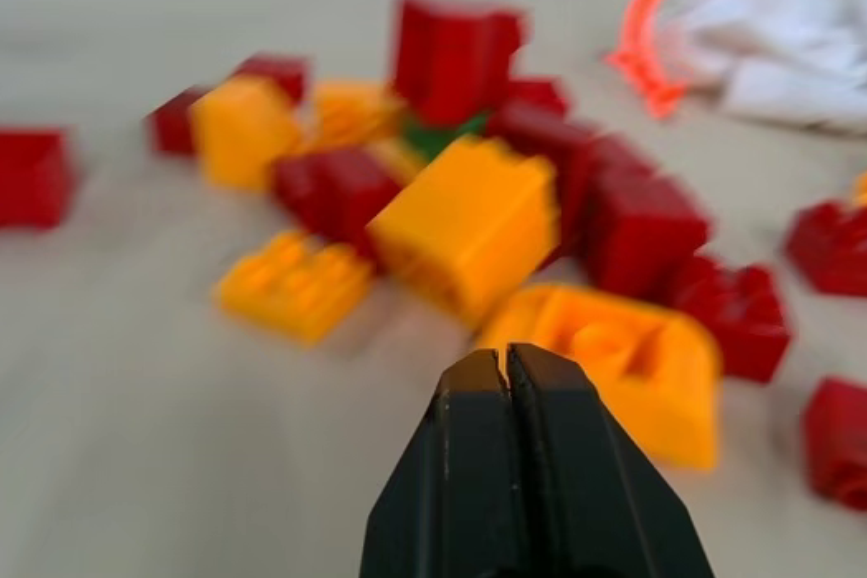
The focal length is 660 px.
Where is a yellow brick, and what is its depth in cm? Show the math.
Pixel: (473, 227)
Edge pixels: (412, 286), (539, 159)
Size in pixels = sqrt((539 - 412)^2 + (286 - 159)^2) = 180 px
True size ≈ 4.9 cm
Distance from the camera = focal length * true size / size in pixels = 660 * 4.9 / 180 = 18.0 cm
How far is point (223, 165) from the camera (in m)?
0.225
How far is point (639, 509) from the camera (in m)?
0.063
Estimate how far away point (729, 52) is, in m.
0.375
